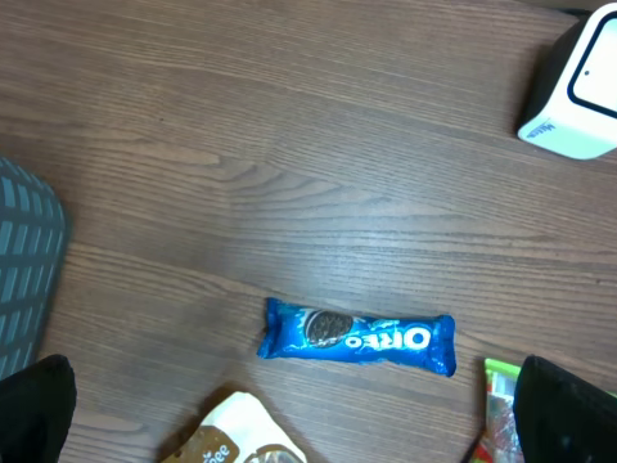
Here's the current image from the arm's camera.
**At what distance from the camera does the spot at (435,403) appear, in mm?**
Looks like 441 mm.

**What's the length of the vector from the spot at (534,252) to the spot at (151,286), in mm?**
Roughly 410 mm in a straight line.

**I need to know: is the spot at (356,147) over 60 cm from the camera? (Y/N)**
N

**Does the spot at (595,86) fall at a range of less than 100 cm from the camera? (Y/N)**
Y

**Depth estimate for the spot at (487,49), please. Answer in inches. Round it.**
Estimated at 19 in.

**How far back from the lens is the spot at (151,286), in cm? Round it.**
It's roughly 42 cm from the lens.

